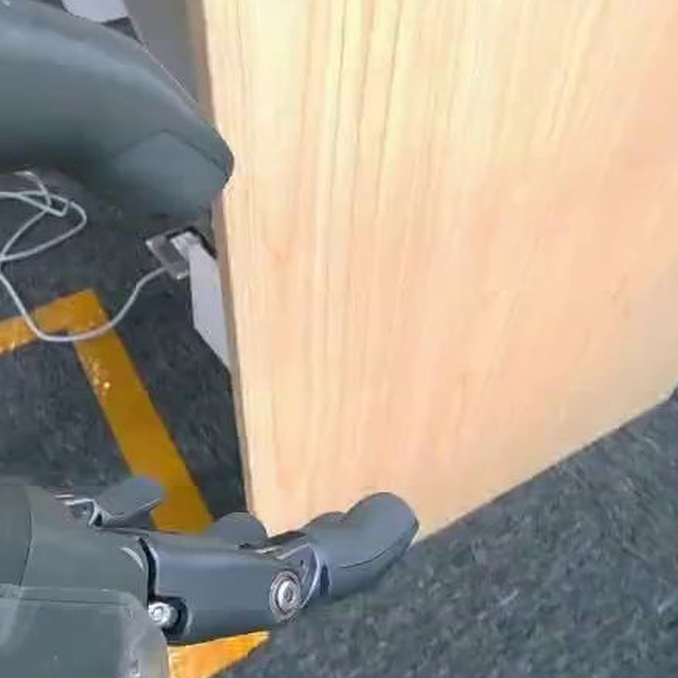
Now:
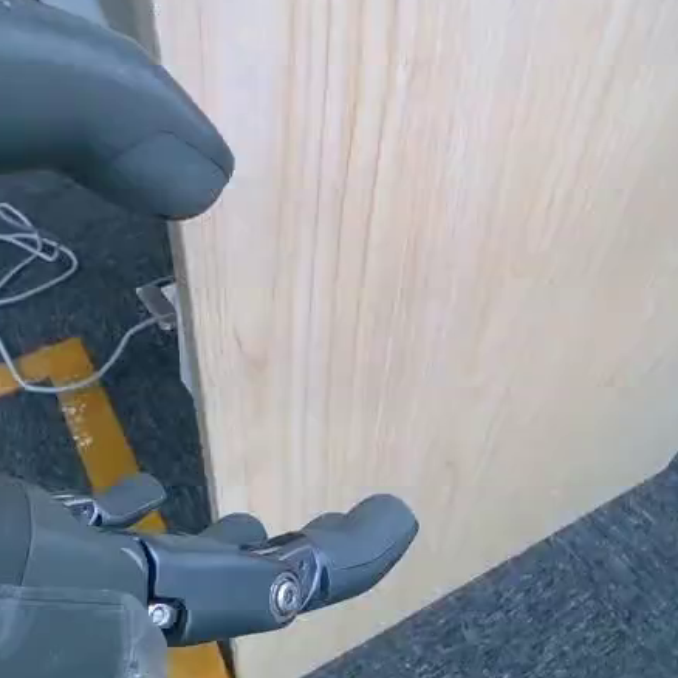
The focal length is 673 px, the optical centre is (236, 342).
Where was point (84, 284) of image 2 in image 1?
[95, 237]
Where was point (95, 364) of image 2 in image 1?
[108, 314]
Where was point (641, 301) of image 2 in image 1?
[643, 214]
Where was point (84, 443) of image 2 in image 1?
[101, 388]
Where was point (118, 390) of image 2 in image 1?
[132, 338]
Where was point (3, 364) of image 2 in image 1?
[19, 316]
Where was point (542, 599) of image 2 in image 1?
[549, 522]
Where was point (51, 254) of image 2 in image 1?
[61, 210]
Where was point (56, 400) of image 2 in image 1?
[72, 348]
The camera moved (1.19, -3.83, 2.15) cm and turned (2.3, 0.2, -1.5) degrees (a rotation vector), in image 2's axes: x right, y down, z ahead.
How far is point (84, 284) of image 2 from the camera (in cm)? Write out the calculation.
In image 1: (95, 237)
Lens distortion: small
With the camera's turn undone = (95, 237) rotated by (-2.3, -0.2, 1.5) degrees = (96, 261)
Parallax in y = 261 - 284 = -23 px
Pixels from centre = 261 - 342 = -81 px
Depth = (focal length * move down - pixels from centre * move ahead) / parallax = (673 * (-3.83) - (-81) * 2.15) / (-23) = (-2577.59 - (-174.15)) / (-23) = -2403.44 / (-23) = 104.5 cm
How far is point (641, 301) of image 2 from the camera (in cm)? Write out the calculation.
In image 1: (643, 214)
Lens distortion: small
With the camera's turn undone = (643, 214) rotated by (-2.3, -0.2, 1.5) degrees = (640, 253)
Parallax in y = 253 - 301 = -48 px
Pixels from centre = 253 - 342 = -89 px
Depth = (focal length * move down - pixels from centre * move ahead) / parallax = (673 * (-3.83) - (-89) * 2.15) / (-48) = (-2577.59 - (-191.35)) / (-48) = -2386.24 / (-48) = 49.7 cm
